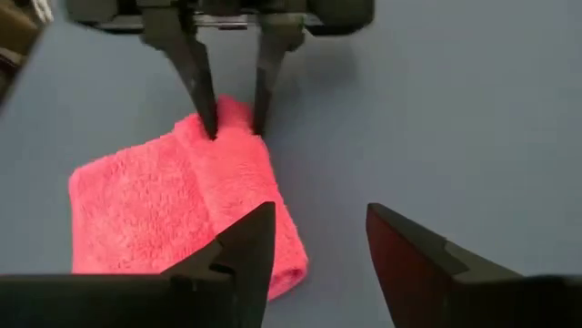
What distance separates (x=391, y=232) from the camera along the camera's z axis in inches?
3.29

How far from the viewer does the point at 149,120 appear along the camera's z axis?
0.860 feet

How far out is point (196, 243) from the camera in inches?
7.60

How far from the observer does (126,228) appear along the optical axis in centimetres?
20.6

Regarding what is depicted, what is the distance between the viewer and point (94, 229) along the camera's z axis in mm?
207

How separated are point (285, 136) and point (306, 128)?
1.7cm

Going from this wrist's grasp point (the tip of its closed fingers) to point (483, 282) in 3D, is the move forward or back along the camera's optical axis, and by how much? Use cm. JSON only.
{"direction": "back", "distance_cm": 5.5}

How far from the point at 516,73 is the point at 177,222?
0.827 ft

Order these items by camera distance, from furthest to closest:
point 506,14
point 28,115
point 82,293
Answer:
point 28,115 → point 506,14 → point 82,293

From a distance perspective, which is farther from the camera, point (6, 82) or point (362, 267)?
point (6, 82)

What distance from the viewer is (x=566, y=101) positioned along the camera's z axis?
0.180 m

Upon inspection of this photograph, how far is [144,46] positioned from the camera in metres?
0.319

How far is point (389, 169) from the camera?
188 mm

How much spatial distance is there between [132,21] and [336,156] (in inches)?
6.06

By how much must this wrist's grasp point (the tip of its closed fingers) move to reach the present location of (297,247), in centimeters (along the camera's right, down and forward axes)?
(-0.8, 2.8, 5.7)

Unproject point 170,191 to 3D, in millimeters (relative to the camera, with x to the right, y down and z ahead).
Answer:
(-88, 19, 212)

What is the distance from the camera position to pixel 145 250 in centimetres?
19.7

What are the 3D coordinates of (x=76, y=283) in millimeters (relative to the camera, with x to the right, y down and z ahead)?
(-25, 14, 34)

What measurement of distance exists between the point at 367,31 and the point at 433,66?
66mm

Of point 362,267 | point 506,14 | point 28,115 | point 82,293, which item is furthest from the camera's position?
point 28,115

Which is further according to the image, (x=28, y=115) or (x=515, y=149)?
(x=28, y=115)

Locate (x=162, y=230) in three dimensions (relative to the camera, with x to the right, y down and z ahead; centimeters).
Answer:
(-9.0, 4.5, 20.1)

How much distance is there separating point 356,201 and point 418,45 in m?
0.139

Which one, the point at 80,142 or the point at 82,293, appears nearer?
the point at 82,293

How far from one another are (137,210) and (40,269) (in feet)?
0.287

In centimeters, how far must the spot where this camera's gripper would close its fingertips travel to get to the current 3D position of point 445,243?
4.6

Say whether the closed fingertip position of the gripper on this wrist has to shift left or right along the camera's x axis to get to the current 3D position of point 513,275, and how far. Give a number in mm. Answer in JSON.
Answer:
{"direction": "right", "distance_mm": 34}
